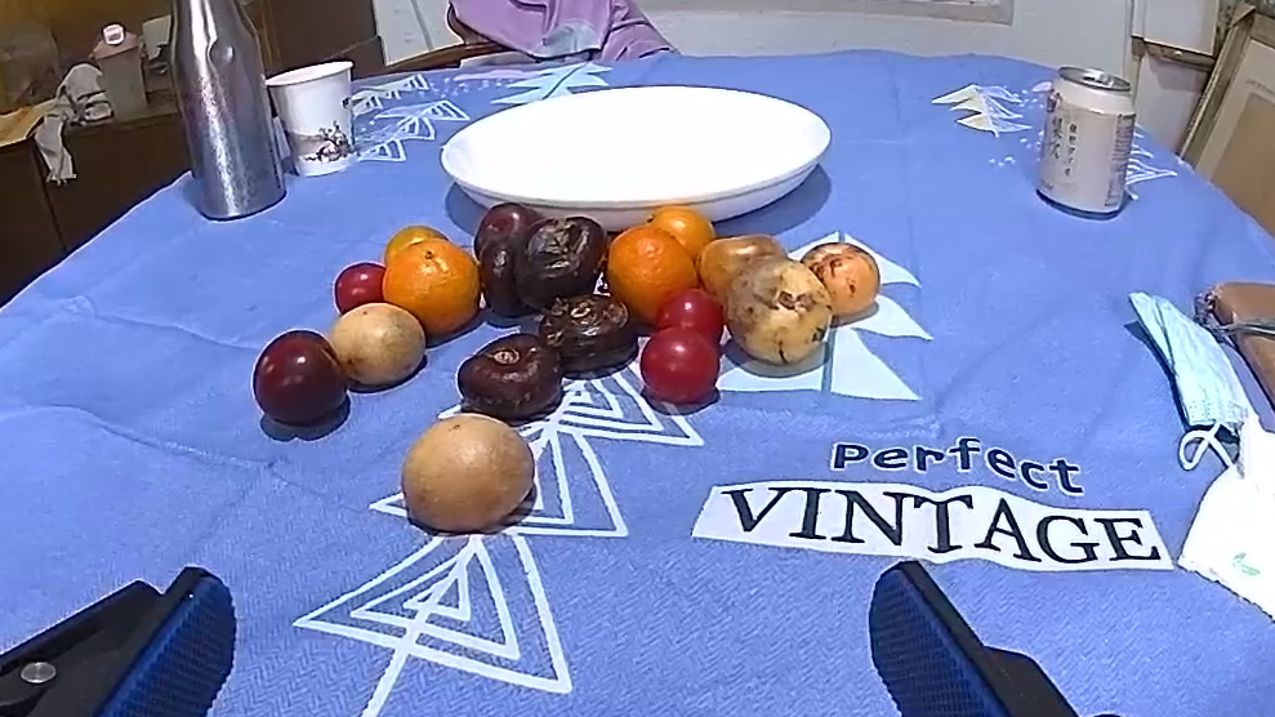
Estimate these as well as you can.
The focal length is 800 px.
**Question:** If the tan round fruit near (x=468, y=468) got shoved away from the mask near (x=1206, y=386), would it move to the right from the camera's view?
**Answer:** No

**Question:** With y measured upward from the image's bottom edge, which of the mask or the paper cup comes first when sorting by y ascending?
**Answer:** The mask

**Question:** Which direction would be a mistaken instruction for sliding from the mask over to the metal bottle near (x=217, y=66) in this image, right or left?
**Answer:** Right

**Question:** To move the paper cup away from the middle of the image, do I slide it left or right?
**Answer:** Left

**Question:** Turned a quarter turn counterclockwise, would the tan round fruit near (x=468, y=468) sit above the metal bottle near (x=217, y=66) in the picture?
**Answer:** Yes

